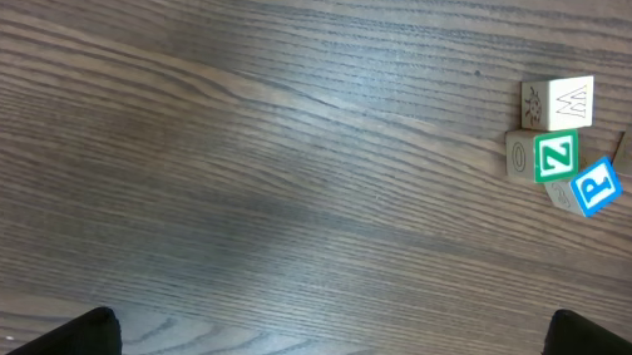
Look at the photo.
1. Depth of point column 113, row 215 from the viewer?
0.248 m
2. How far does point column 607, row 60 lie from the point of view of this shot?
0.272 m
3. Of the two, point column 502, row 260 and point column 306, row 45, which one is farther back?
point column 502, row 260
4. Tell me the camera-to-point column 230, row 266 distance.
0.264 m
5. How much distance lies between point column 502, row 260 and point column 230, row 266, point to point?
0.192 m
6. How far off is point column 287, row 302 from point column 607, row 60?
0.273 m
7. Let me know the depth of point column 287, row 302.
0.274 m
